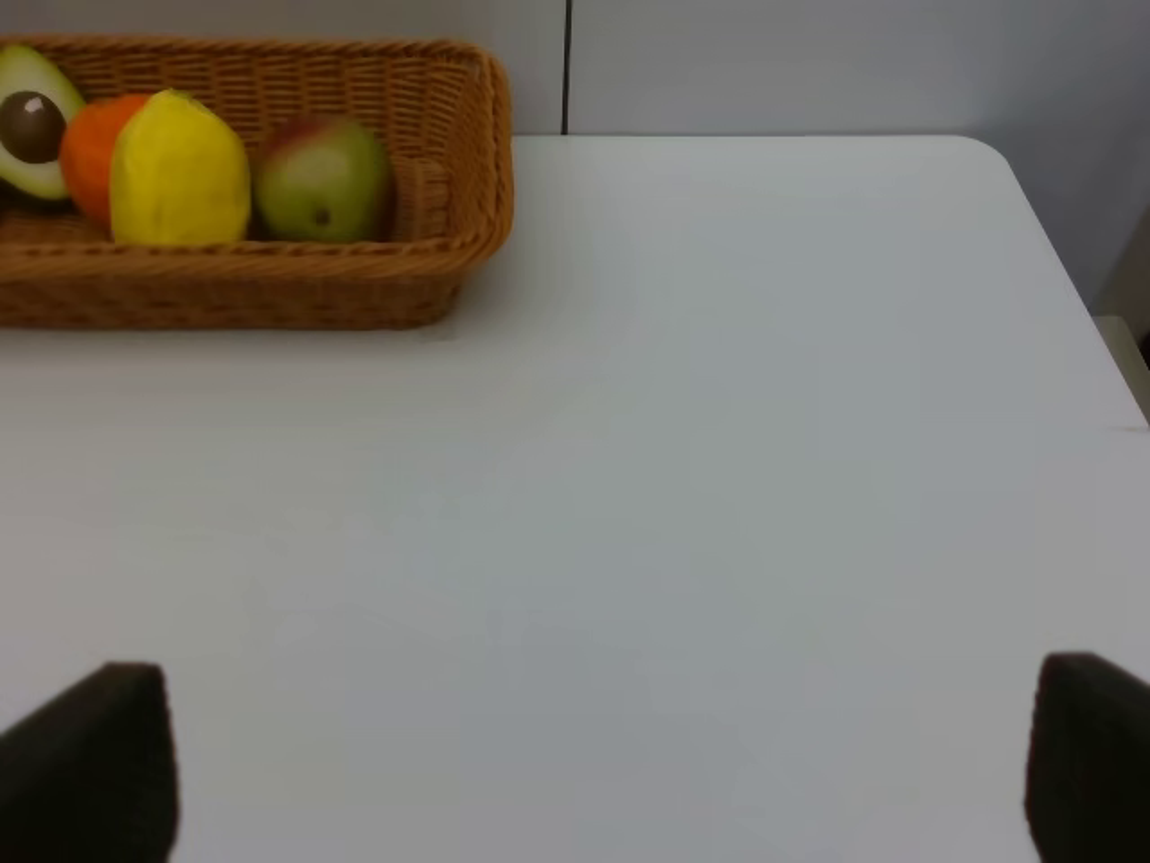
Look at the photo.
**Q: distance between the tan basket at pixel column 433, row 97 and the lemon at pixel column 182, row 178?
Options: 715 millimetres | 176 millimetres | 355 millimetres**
176 millimetres

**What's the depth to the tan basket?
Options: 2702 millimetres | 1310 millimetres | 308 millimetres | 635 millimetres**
635 millimetres

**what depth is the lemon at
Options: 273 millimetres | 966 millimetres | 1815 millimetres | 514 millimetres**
514 millimetres

